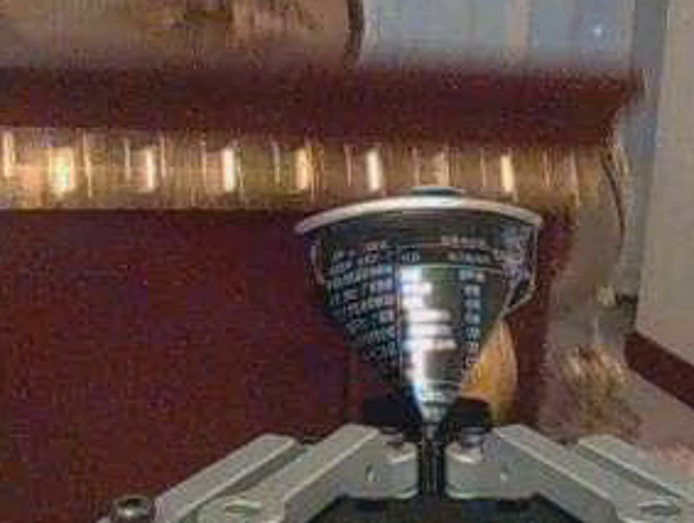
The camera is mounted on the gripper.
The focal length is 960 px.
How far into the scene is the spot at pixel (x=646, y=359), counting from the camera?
2.37 metres
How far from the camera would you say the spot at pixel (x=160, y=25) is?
1.64 metres
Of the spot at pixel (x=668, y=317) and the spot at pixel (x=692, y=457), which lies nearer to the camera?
The spot at pixel (x=692, y=457)
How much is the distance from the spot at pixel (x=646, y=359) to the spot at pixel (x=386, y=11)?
1.16 metres
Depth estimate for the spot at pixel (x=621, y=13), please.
2.77 metres
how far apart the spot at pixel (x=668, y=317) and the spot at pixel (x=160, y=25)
1.40 metres
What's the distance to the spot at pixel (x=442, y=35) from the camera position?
2.67 metres
